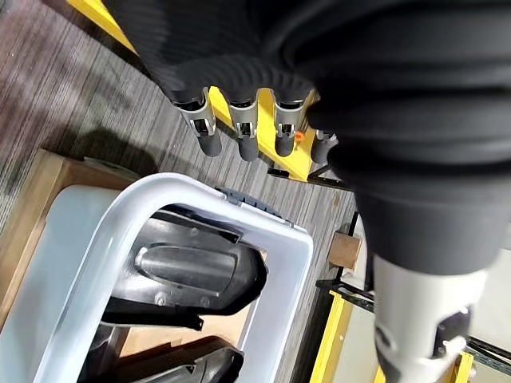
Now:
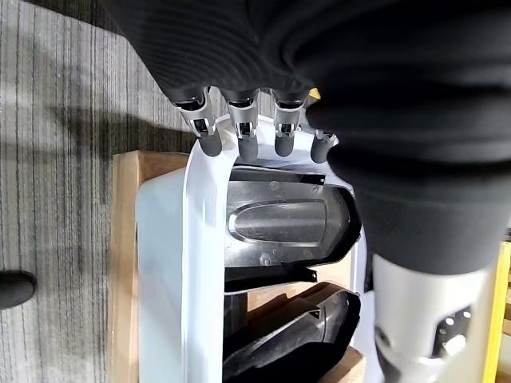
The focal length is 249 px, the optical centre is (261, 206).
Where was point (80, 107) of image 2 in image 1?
[23, 90]
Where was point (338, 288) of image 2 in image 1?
[225, 345]
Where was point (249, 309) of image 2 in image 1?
[119, 357]
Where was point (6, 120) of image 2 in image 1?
out of view
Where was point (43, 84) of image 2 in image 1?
out of view
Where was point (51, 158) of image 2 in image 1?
out of view
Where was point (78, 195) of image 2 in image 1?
out of view
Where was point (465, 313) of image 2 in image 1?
on the gripper
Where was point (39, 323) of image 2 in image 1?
out of view
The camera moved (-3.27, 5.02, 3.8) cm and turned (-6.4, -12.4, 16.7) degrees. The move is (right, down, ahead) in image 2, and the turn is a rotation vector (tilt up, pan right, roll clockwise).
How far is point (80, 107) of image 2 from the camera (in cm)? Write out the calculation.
In image 1: (23, 90)
Lens distortion: small
Corrected for the turn = (23, 90) rotated by (6.4, 12.4, -16.7) degrees = (80, 136)
Shift in y = 136 − 107 = 29 px
Pixels from centre = 136 − 206 = -70 px
Depth = (focal length × move down − pixels from centre × move ahead) ÷ shift = (249 × 5.02 − (-70) × 3.8) ÷ 29 = (1249.98 − (-266)) ÷ 29 = 1515.98 ÷ 29 = 52.3 cm
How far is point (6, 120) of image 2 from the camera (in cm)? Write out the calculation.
In image 1: out of view, so can't triangulate
Estimated depth ≈ 44.7 cm
